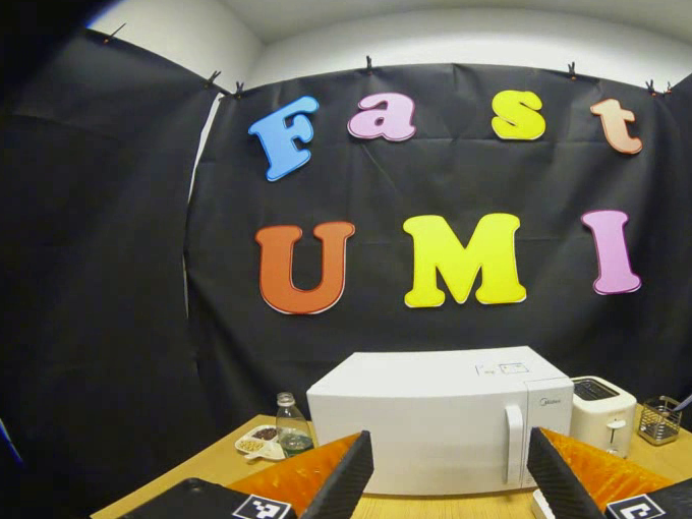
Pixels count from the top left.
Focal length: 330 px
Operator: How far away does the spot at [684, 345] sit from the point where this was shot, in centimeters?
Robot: 56.4 cm
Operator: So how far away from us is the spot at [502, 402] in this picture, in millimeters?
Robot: 367 mm
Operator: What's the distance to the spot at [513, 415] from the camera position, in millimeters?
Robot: 349 mm
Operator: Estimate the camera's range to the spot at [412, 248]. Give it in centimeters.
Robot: 91.2 cm
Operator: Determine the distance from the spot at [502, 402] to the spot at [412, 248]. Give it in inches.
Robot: 23.8 in
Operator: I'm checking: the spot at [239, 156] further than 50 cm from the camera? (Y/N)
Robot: Y
